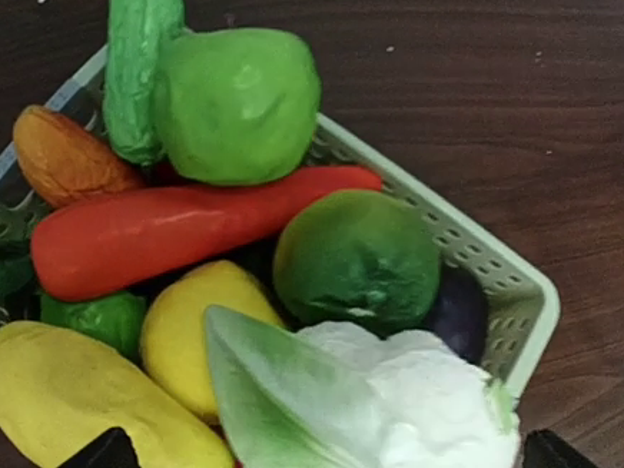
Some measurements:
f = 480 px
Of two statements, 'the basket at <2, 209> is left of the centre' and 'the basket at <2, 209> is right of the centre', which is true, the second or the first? the first
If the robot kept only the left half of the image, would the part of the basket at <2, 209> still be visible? yes
